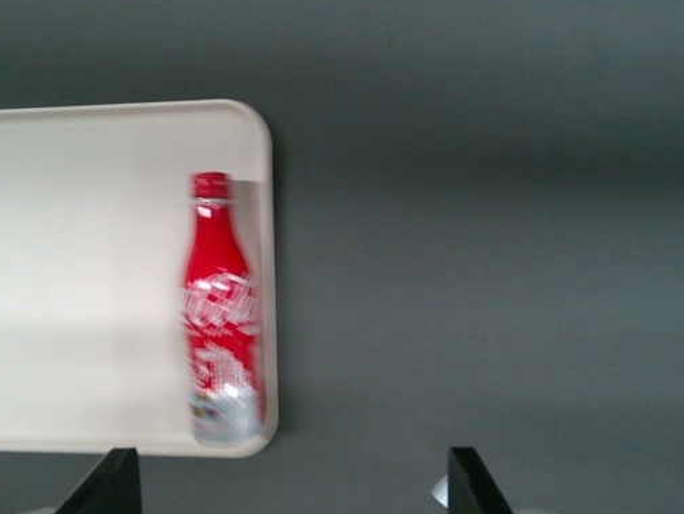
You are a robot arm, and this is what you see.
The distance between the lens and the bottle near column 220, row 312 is 35.6 centimeters.
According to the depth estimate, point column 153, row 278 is 40.3 centimeters from the camera.
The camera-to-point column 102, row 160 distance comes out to 40.3 centimeters.
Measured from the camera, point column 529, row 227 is 39.1 centimeters away.
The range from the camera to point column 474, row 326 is 39.4 centimeters.
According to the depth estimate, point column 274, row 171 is 39.9 centimeters from the camera.
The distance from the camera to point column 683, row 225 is 38.7 centimeters.
